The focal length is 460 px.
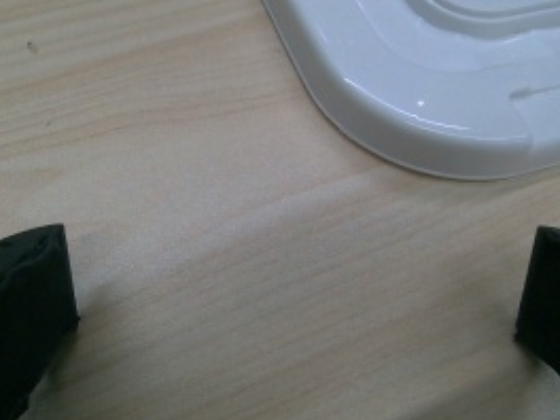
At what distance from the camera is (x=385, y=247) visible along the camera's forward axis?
0.348ft

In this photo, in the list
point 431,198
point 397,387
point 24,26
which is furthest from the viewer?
point 24,26

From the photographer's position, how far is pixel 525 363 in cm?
9.6

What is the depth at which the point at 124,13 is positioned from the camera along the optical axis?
138mm

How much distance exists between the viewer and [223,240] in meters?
0.105

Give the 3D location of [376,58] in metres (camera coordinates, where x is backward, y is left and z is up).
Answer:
(-0.115, -0.023, 0.037)

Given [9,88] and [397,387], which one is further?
[9,88]

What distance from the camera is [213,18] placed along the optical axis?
138 mm

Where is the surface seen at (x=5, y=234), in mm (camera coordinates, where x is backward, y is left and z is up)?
(-103, 64, -6)

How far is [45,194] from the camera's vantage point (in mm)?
108

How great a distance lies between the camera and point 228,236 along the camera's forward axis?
0.346ft

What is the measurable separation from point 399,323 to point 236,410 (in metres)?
0.038

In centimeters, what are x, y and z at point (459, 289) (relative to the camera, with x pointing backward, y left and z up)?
(-10.2, -3.9, -1.7)

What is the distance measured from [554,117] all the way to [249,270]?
80mm

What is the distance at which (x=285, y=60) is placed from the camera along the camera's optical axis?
13.1 centimetres

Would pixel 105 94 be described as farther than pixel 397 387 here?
Yes

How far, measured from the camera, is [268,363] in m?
0.093

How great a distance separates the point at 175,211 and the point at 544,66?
98 millimetres

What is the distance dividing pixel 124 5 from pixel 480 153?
0.110 metres

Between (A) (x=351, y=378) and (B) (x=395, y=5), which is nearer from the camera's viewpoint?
(A) (x=351, y=378)

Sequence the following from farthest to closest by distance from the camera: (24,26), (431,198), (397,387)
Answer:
(24,26) > (431,198) > (397,387)
